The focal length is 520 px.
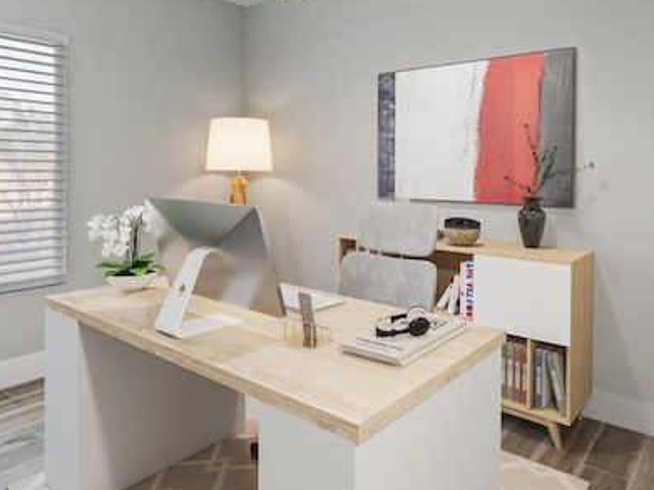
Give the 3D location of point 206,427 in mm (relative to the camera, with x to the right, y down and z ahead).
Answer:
(-551, 820, 2372)

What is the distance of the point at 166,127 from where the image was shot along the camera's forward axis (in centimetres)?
364

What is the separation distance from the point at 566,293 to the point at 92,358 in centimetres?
200

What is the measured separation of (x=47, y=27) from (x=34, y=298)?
1619 mm

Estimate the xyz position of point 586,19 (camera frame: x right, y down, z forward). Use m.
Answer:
(1.29, -1.14, 2.65)

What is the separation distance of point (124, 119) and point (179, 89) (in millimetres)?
524

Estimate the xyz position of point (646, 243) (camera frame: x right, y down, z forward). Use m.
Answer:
(1.51, -0.02, 2.61)

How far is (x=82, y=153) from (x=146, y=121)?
0.53 m

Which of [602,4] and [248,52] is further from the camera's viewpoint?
[248,52]

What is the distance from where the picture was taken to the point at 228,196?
166 inches

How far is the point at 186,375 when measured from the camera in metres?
2.23

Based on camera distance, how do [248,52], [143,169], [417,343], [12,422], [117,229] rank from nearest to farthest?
[417,343]
[117,229]
[12,422]
[143,169]
[248,52]

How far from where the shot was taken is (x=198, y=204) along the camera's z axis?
5.00ft

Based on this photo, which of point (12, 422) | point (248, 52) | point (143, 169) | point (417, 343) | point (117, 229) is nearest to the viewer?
point (417, 343)

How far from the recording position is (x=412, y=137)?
3264 mm

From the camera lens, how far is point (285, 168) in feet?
13.1

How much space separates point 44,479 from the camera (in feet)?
6.88

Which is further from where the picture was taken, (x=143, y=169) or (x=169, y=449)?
(x=143, y=169)

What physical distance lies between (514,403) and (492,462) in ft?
3.74

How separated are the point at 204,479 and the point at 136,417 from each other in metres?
0.39

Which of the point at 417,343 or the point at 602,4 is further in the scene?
the point at 602,4

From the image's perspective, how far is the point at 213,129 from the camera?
3.76m

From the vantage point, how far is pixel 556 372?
2.53 meters
